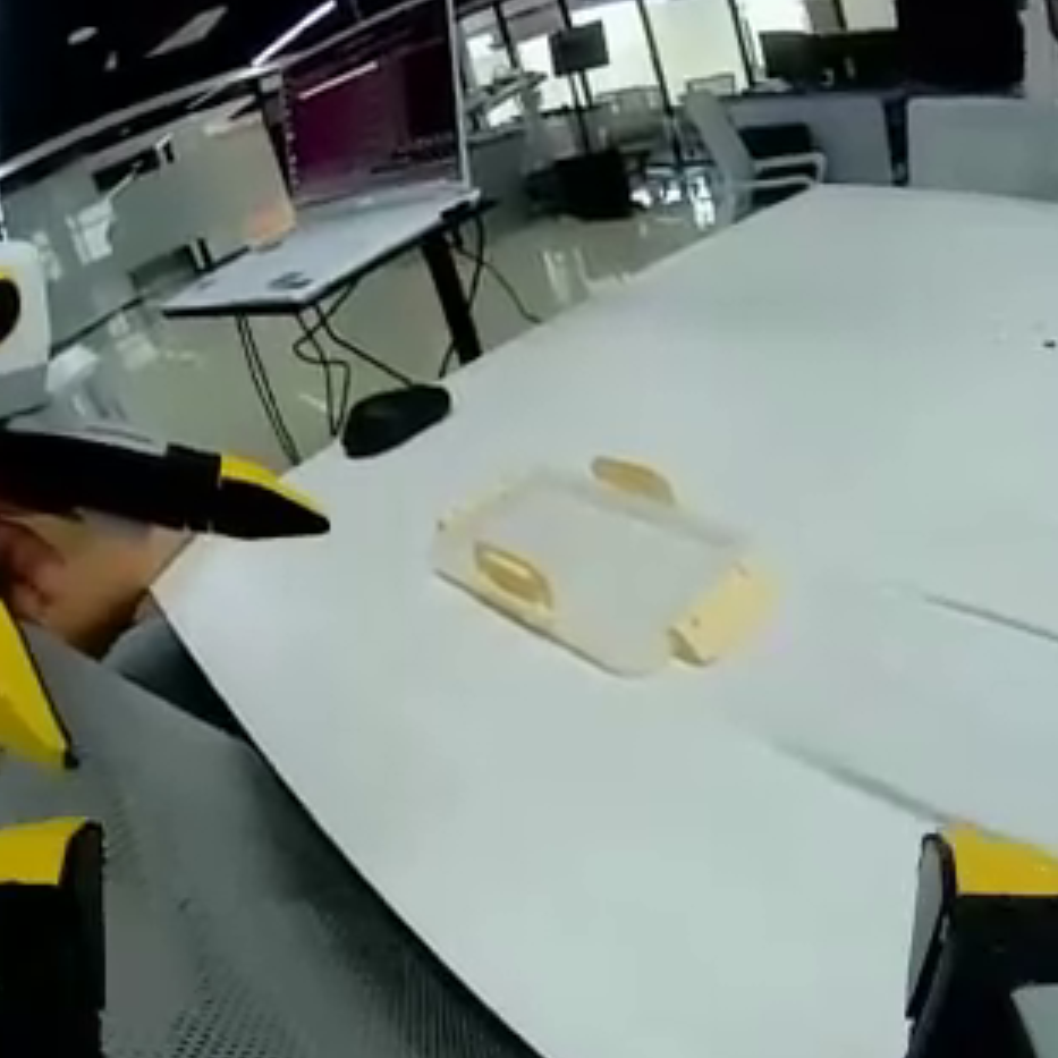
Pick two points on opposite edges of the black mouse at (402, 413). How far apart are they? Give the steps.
Real span ≈ 10.0 cm
Endpoints: (342, 438), (449, 395)
Apparent span = √((449 - 342)² + (438 - 395)²) = 115 px
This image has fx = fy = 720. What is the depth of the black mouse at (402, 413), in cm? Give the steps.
Distance = focal length × real span / apparent span = 720 × 10.0 / 115 = 62.6 cm
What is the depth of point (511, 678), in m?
0.334
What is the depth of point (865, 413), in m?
0.441
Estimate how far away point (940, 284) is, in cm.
59.5
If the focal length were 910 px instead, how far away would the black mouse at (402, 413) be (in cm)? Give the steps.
Distance = focal length × real span / apparent span = 910 × 10.0 / 115 = 79.1 cm
